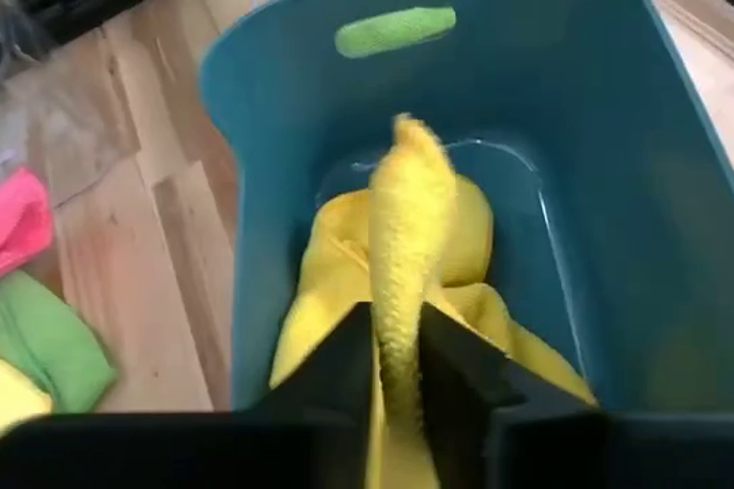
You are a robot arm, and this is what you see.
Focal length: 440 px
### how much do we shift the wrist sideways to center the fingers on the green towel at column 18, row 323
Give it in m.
0.240 m left

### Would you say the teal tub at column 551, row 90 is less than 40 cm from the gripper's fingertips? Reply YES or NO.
YES

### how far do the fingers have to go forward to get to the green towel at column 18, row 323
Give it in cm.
16.4 cm

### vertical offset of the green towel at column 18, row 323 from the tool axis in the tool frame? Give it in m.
0.099 m down

